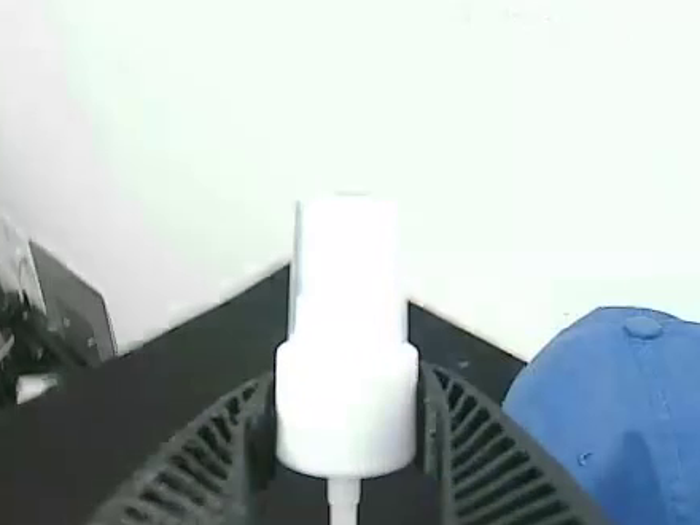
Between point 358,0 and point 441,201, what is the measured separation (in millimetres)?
148

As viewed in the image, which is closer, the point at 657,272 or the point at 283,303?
the point at 657,272

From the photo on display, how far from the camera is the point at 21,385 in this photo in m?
1.04

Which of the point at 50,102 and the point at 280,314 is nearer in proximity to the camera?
the point at 280,314

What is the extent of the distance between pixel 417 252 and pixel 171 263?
0.37 meters

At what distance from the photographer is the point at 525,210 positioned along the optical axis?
45.8 centimetres

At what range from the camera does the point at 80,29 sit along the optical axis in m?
0.78

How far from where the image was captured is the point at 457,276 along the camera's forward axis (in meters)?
0.52

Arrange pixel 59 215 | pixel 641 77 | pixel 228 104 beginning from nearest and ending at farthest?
pixel 641 77 → pixel 228 104 → pixel 59 215

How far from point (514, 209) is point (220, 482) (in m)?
0.39

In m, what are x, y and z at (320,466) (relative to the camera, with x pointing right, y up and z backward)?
(-0.005, -0.035, -0.124)

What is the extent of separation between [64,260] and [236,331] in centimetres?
61.6

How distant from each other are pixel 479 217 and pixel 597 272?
0.09 meters

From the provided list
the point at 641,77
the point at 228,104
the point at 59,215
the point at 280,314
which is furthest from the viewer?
the point at 59,215

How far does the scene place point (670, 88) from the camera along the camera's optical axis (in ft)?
1.21

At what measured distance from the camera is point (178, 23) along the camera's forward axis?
0.65 metres

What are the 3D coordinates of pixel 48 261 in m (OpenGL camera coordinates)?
(-0.418, 0.001, -1.029)

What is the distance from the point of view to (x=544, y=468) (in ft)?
0.33

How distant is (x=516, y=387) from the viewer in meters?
0.32

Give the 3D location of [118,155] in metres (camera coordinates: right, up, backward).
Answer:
(-0.257, 0.119, -0.819)

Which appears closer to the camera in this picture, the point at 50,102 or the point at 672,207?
the point at 672,207

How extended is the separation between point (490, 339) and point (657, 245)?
0.15 meters

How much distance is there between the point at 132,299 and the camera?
2.931 feet
